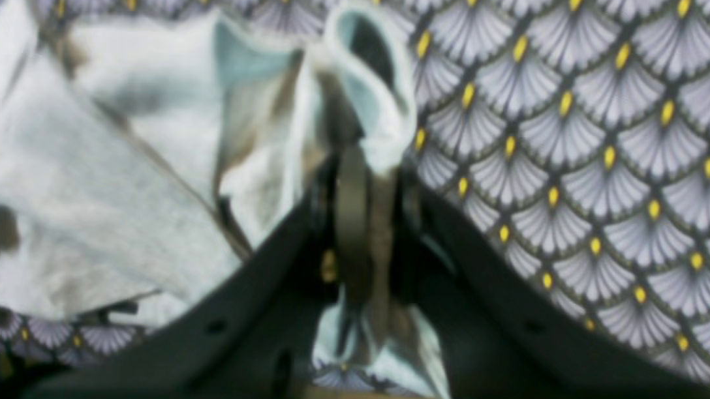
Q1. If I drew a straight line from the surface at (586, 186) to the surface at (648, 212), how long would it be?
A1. Taking depth into account, the surface at (586, 186) and the surface at (648, 212) are 2.9 centimetres apart.

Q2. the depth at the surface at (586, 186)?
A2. The surface at (586, 186) appears at a camera distance of 14.6 centimetres.

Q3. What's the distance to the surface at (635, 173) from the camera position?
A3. In this image, the depth of the surface at (635, 173) is roughly 14.1 centimetres.

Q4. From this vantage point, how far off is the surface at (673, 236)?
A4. From the lens, the surface at (673, 236) is about 14.3 centimetres away.

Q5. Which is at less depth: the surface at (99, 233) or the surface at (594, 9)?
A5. From the camera's viewpoint, the closer of the surface at (99, 233) and the surface at (594, 9) is the surface at (594, 9).

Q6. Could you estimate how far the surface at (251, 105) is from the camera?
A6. The surface at (251, 105) sits 14.2 centimetres from the camera.

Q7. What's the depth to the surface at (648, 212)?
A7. Along the camera's viewing axis, the surface at (648, 212) is 14.3 centimetres out.

